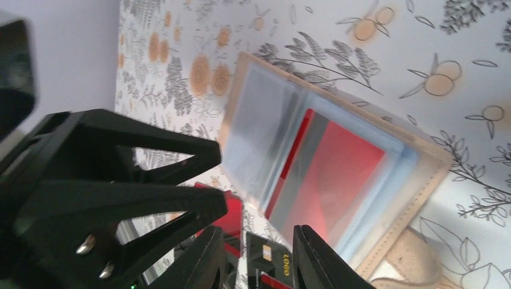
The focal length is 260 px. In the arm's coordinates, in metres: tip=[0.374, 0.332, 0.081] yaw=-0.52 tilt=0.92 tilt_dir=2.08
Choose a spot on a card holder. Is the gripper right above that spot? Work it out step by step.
Card holder: pixel (395, 177)
Going straight down, the gripper lands at: (352, 208)
Offset right in the image: about 0.019 m
Offset up in the image: about 0.018 m
Image right, in the arm's axes = (cos(yaw), sin(yaw)) = (cos(-0.52), sin(-0.52)) = (0.868, -0.497)
Image up, in the arm's axes = (-sin(yaw), cos(yaw)) = (0.497, 0.868)
Move = offset right * image right + offset up * image up = 0.019 * (0.868, -0.497) + 0.018 * (0.497, 0.868) = (0.025, 0.006) m
Goal = tip + move = (0.374, 0.332) + (0.025, 0.006) = (0.399, 0.338) m
Distance to move = sqrt(0.025^2 + 0.006^2) = 0.026 m
Lined up (within 0.02 m)? 0.026 >= 0.02, so no
